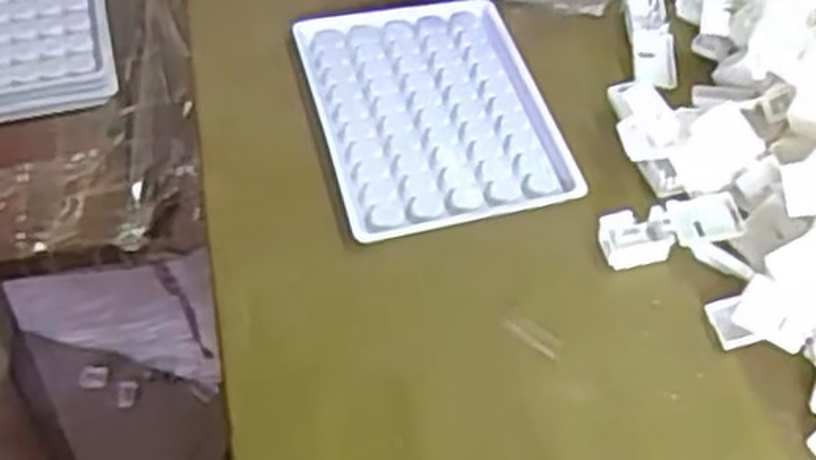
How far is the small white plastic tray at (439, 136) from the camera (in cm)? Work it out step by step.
Opposite edges: (322, 138), (537, 85)
True size ≈ 9.5 cm
Size in pixels = √((537 − 322)² + (138 − 85)²) = 221 px
Focal length ≈ 1020 px
Distance from the camera = focal length × true size ÷ size in pixels = 1020 × 9.5 ÷ 221 = 43.8 cm
